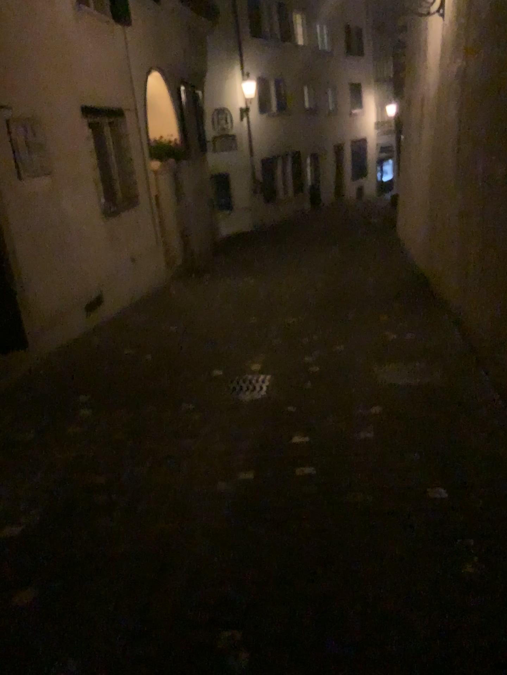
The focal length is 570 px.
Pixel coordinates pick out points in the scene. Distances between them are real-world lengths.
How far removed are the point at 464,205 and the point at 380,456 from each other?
263 centimetres

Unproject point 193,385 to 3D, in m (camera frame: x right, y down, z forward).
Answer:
(-0.49, 0.45, 4.66)

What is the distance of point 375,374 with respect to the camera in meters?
4.56

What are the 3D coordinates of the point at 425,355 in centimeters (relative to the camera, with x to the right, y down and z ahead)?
(150, 22, 489)

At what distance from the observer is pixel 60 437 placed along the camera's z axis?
375cm

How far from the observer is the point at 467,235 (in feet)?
15.6

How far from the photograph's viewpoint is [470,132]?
4551 millimetres

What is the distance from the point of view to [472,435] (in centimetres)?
327

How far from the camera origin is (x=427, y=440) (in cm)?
328

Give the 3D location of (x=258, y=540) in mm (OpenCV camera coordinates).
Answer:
(28, 928, 2492)

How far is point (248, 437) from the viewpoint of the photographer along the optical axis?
11.8 ft

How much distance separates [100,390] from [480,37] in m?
4.04

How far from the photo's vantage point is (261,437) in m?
3.59

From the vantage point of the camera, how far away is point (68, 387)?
15.6 feet
